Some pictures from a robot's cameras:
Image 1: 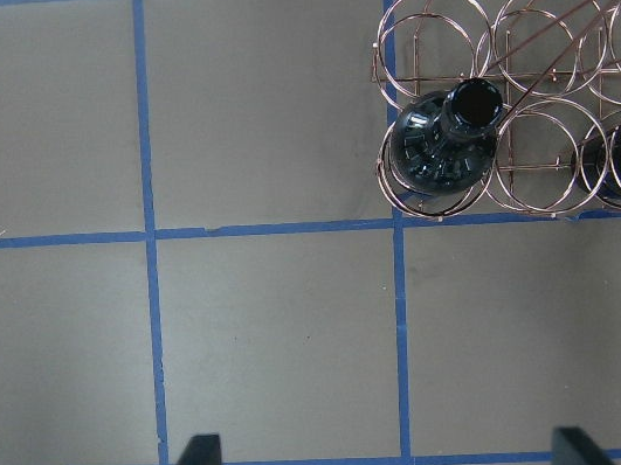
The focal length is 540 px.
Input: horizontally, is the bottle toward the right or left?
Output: Right.
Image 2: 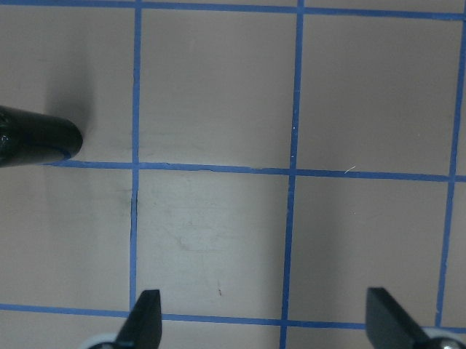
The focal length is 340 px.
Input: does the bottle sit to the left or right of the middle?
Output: Left.
